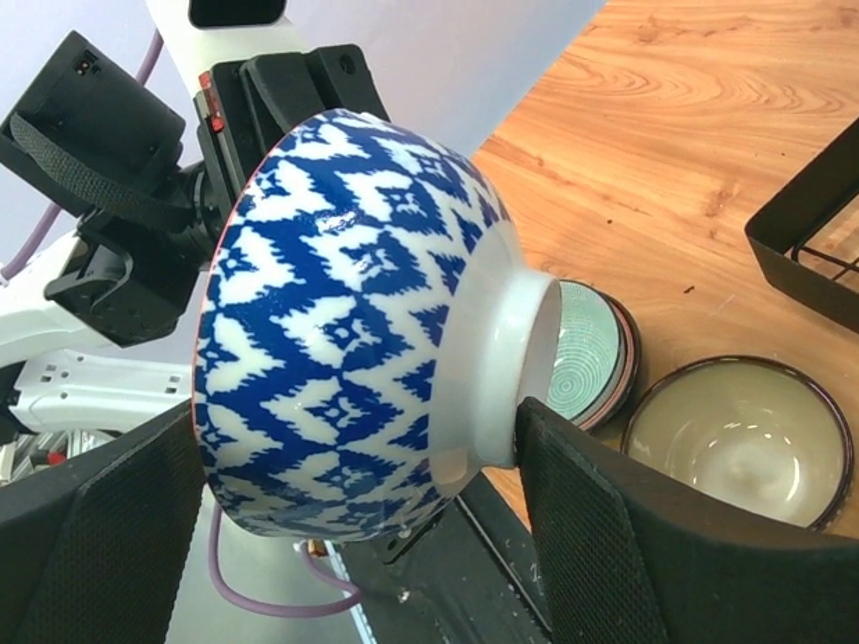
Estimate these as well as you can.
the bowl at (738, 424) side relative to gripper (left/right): Right
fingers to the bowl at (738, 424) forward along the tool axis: 4.2 inches
